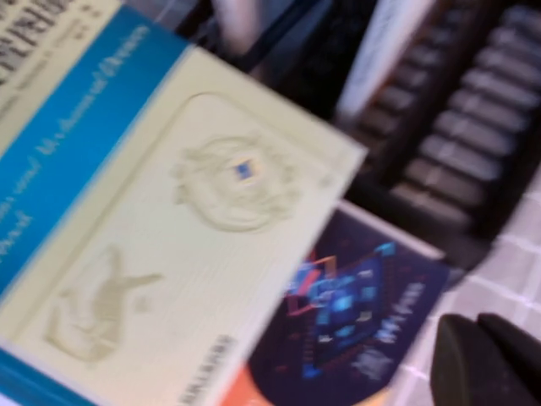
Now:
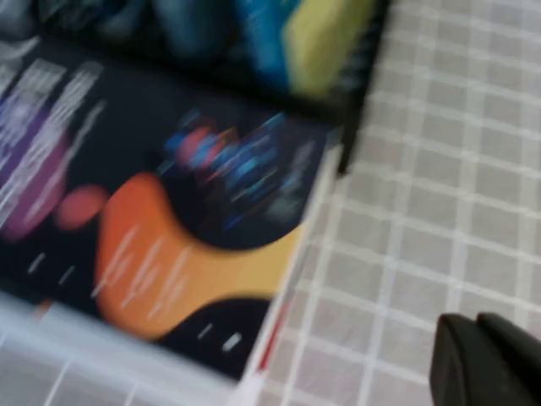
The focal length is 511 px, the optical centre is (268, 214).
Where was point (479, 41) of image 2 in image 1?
out of view
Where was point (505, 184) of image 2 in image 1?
out of view
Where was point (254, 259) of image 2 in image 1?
out of view
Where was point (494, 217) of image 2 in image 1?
out of view
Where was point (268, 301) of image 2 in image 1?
out of view
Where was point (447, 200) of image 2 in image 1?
out of view
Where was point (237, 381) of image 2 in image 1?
out of view
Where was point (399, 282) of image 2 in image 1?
out of view
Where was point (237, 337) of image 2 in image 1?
out of view
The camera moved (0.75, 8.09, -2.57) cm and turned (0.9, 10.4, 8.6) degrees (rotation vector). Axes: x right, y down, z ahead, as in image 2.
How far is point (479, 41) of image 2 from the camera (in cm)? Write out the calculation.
Same point in image 1: out of view, so can't triangulate
Depth ≈ 49.0 cm
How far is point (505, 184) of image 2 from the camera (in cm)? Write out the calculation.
Same point in image 1: out of view, so can't triangulate
Depth ≈ 42.2 cm
